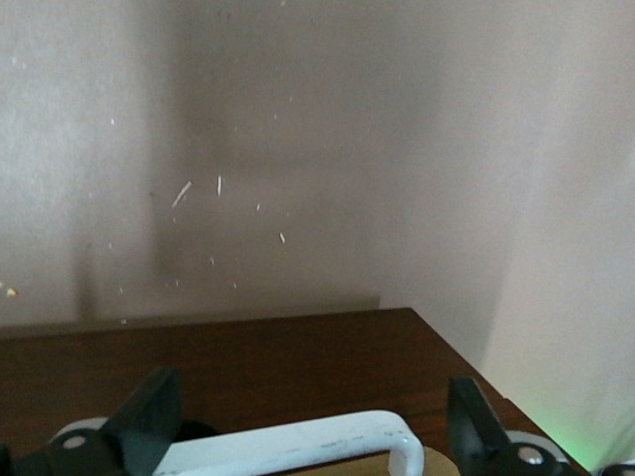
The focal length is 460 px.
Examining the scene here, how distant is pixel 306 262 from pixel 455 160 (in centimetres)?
11.9

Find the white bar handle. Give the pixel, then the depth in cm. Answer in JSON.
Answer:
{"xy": [285, 450], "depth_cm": 14.9}

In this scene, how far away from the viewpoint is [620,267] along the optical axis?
15.56 inches

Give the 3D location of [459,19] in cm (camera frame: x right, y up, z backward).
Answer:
(8.4, 12.8, -27.4)

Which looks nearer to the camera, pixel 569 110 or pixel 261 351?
pixel 261 351

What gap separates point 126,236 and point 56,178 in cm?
4.5

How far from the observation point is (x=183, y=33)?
9.06 inches

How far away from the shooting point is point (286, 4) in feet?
0.791

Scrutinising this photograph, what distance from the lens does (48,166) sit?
0.754ft

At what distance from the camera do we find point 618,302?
0.410 metres

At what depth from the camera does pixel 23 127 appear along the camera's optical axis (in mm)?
221

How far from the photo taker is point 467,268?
1.117ft

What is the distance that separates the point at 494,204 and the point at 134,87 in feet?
0.800

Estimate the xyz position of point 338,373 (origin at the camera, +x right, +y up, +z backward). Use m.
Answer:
(0.011, -0.071, -0.240)

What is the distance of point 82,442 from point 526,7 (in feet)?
1.044

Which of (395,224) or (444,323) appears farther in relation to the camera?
(444,323)

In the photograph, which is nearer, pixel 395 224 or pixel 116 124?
pixel 116 124

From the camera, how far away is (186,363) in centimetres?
23.5
